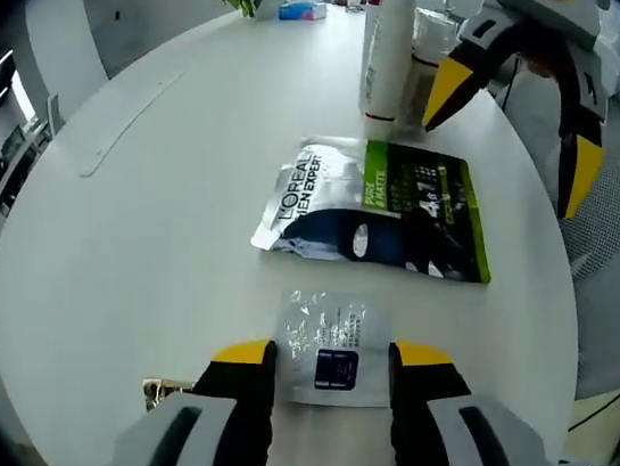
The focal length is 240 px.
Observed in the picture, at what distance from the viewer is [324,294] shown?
13.8 cm

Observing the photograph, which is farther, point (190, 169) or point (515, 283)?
point (190, 169)

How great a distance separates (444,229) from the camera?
0.151 metres

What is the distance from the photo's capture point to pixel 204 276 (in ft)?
0.485

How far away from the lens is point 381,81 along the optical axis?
5.55 inches

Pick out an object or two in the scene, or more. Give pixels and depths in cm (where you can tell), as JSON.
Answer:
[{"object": "green-and-black sachet", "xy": [377, 207], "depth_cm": 16.1}, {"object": "round white table", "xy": [160, 190], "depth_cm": 19.0}, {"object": "small clear sachet", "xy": [333, 344]}]

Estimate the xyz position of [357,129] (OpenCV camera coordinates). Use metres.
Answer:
(0.045, -0.099, 0.213)

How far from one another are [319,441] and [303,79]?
370 mm

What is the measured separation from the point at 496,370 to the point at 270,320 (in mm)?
152

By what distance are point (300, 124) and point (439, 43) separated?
15.0 cm

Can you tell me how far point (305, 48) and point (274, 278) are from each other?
0.433m

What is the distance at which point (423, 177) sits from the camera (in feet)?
0.577

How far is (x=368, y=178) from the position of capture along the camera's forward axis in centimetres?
17.6

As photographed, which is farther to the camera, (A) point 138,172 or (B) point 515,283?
(A) point 138,172

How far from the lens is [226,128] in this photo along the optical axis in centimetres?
22.7

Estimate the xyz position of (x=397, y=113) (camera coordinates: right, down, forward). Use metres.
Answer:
(0.069, -0.097, 0.168)

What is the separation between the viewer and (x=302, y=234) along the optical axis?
0.504 ft

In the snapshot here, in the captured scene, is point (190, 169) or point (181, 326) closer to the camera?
point (181, 326)
